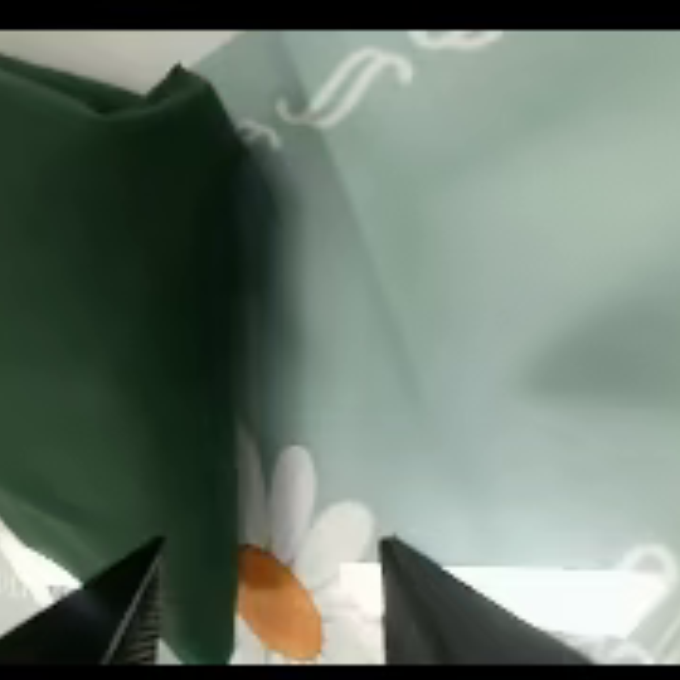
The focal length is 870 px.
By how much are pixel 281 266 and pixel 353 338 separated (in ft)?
0.08

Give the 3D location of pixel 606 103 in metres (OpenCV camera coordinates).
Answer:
(0.040, -0.035, 0.137)

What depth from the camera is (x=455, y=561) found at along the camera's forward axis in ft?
0.66

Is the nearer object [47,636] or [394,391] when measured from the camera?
[47,636]

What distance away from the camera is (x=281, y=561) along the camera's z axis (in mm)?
247

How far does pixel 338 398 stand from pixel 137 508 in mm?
65

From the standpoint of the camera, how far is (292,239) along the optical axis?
7.53 inches

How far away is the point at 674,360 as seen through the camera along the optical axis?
146 millimetres

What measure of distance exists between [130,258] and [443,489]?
86 mm

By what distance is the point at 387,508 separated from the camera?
20.7 cm

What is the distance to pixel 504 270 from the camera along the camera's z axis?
0.16m

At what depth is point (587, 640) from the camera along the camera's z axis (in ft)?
0.60

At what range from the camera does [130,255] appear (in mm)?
192

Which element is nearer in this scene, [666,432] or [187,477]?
[666,432]

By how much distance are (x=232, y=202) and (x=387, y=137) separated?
0.04 meters

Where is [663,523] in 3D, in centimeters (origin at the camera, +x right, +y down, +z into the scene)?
(5.8, 3.3, 16.1)

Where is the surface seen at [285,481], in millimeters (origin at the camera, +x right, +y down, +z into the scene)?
(-15, 38, 230)

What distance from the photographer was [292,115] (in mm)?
178

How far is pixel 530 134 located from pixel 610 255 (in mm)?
23

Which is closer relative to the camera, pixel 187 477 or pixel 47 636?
pixel 47 636

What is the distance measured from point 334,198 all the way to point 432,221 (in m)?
0.02
